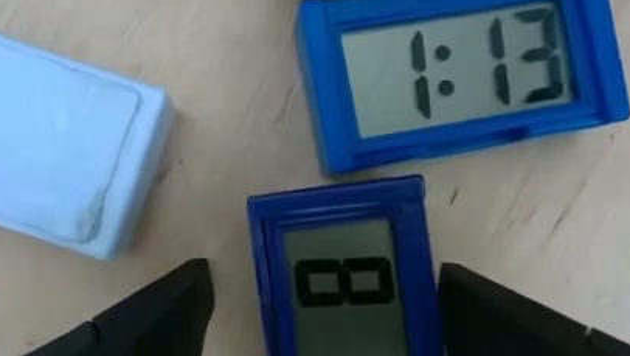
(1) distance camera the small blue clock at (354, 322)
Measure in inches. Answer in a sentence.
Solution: Its depth is about 3.7 inches.
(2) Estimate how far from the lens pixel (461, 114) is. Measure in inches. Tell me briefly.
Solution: Somewhere near 3.9 inches.
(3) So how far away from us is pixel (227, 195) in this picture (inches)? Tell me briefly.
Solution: About 3.9 inches from the camera.
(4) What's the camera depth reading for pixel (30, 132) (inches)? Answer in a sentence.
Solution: It's roughly 3.1 inches from the lens.
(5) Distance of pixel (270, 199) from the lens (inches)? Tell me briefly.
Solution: Looks like 3.6 inches.
